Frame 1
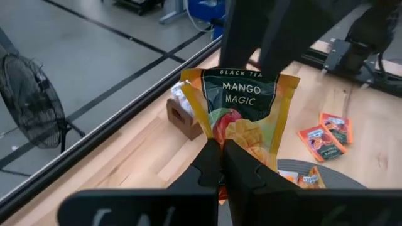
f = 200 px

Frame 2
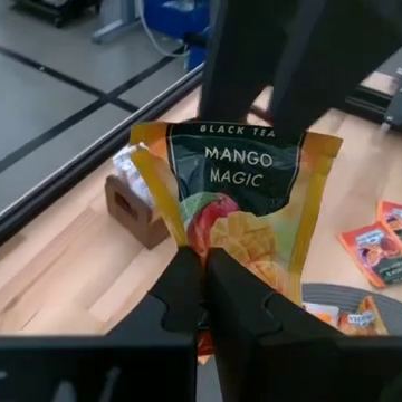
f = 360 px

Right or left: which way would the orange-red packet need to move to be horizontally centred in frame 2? Left
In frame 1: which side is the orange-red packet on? Right
